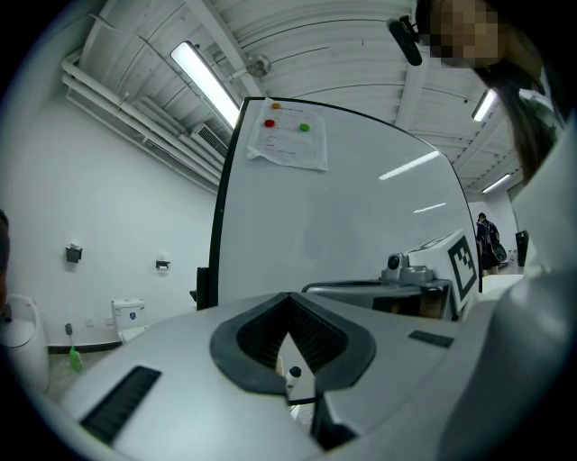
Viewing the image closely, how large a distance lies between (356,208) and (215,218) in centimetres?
31.2

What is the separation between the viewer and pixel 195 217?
2.115 m

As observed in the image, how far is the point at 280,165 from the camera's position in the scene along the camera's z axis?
304 mm

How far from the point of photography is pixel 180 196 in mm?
1830

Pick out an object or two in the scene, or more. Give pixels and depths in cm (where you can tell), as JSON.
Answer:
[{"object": "sheet", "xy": [289, 140], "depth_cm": 32.7}, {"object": "dark cap", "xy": [293, 371]}]

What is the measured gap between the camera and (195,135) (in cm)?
135.8

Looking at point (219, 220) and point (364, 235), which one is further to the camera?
point (364, 235)

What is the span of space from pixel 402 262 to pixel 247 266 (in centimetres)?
24.3

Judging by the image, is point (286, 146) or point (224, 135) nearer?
point (286, 146)

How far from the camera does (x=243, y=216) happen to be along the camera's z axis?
0.265m

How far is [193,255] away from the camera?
6.659 feet

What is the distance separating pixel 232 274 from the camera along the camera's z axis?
237 millimetres

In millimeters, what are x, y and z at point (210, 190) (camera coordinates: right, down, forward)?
(-1530, -762, 2395)

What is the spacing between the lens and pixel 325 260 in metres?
0.265

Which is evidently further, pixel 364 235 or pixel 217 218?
pixel 364 235

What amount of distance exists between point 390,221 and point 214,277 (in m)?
0.425

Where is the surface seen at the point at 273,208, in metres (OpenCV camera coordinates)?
(-0.031, -0.043, 0.277)

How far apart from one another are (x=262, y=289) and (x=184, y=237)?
2.322 metres
